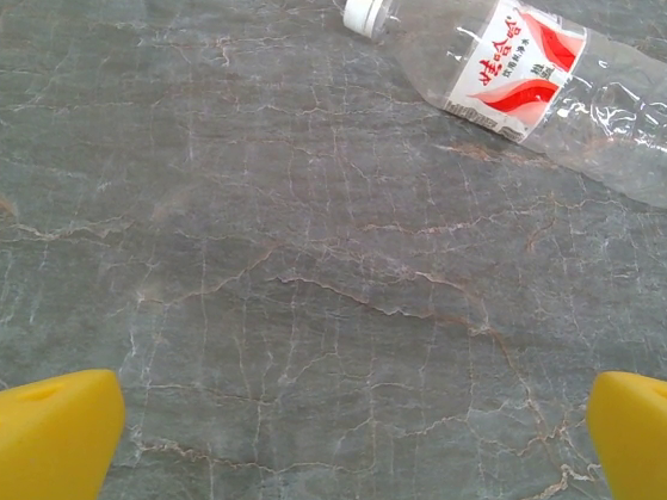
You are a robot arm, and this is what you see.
If this photo were rotated 180 degrees, would the white-capped bottle at (647,129) end up right of centre? -> No
One statement says the white-capped bottle at (647,129) is right of the image centre; another says it is left. Which should be rejected, the first or the second? -> The second
